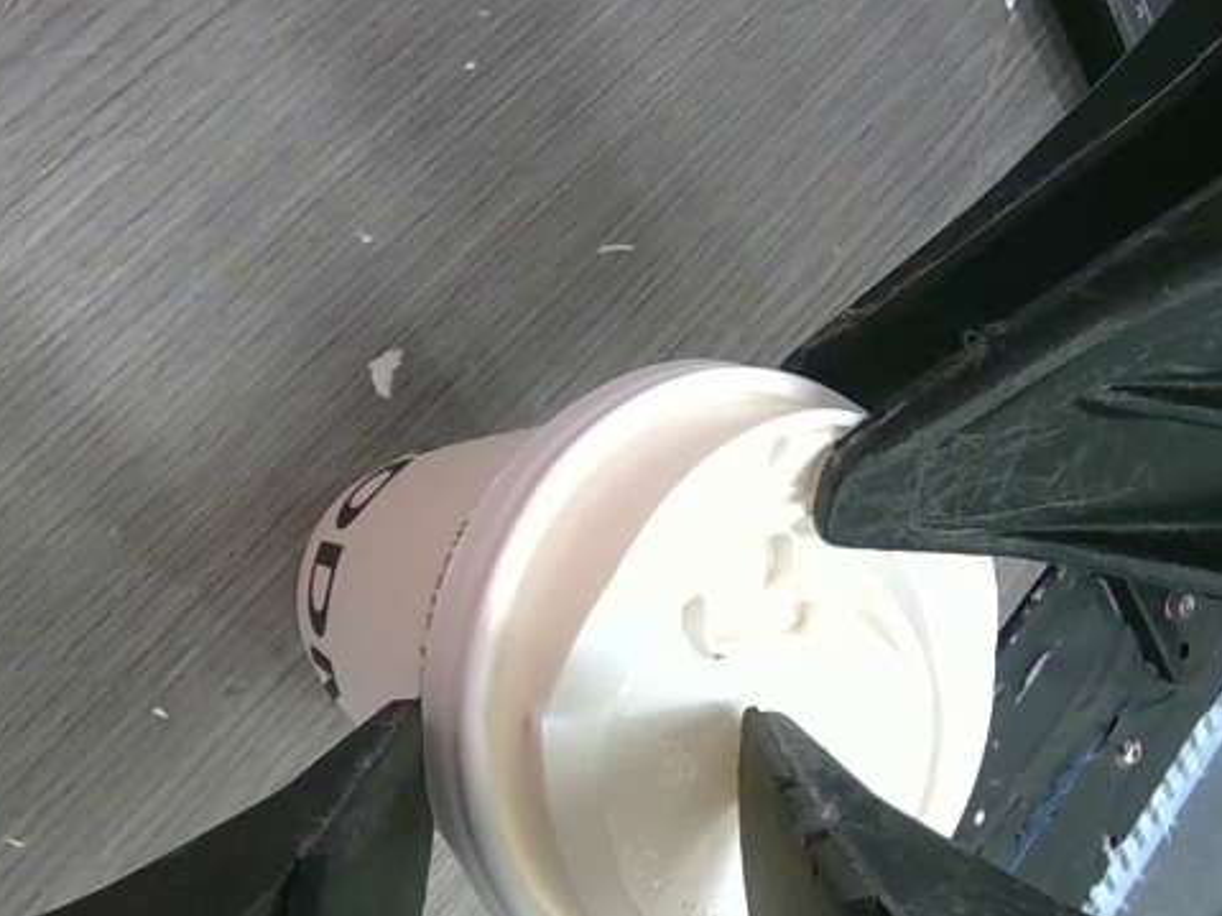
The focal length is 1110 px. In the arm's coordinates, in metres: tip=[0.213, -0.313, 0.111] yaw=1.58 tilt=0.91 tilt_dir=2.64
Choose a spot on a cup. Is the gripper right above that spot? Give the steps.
Cup: at (577, 583)
Going straight down, the gripper lands at: (578, 728)
Offset right in the image ≈ -0.009 m
Offset up in the image ≈ 0.021 m
Image right, in the arm's axes = (cos(yaw), sin(yaw)) = (cos(1.58), sin(1.58)) = (-0.009, 1.000)
Image up, in the arm's axes = (-sin(yaw), cos(yaw)) = (-1.000, -0.009)
Move = offset right · image right + offset up · image up = -0.009 · (-0.009, 1.000) + 0.021 · (-1.000, -0.009) = (-0.021, -0.009) m
Goal = tip + move = (0.213, -0.313) + (-0.021, -0.009) = (0.192, -0.322) m
Distance to move = √((-0.021)² + (-0.009)²) = 0.023 m
Lined up (within 0.02 m)? 0.023 ≥ 0.02, so no
